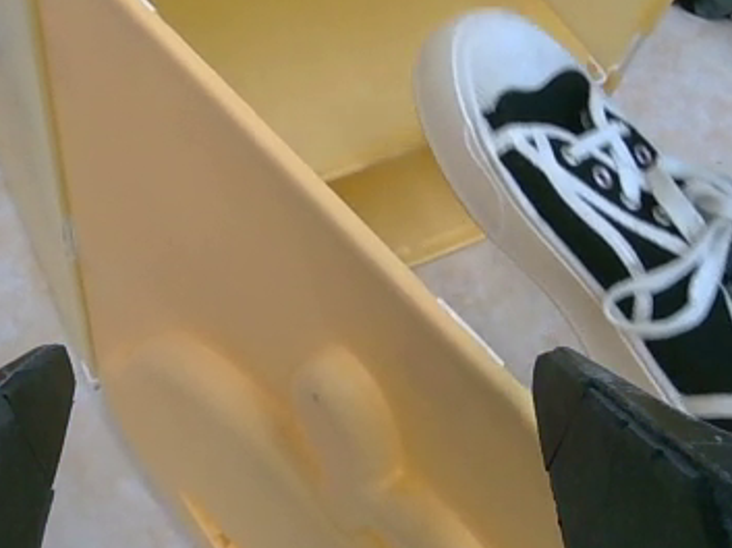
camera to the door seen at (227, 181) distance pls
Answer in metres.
0.211

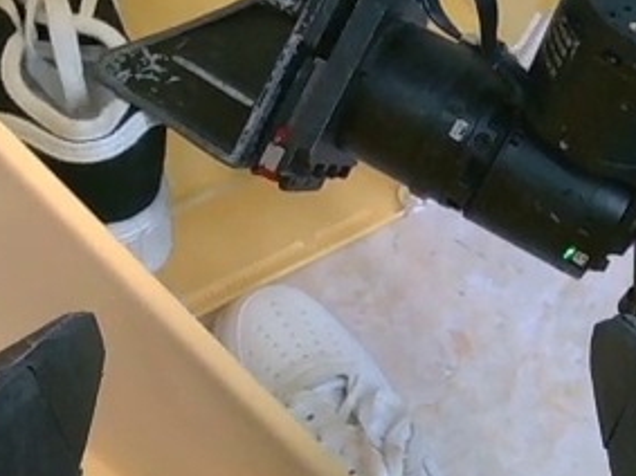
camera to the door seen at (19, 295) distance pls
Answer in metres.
0.219

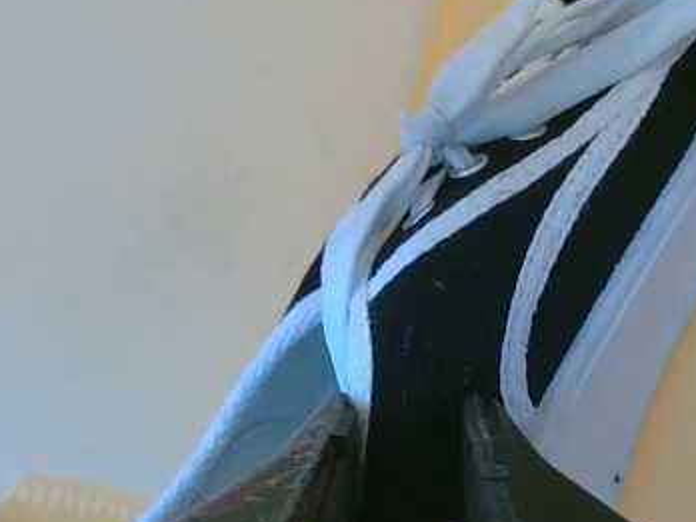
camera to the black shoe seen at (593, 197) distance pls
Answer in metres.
0.152

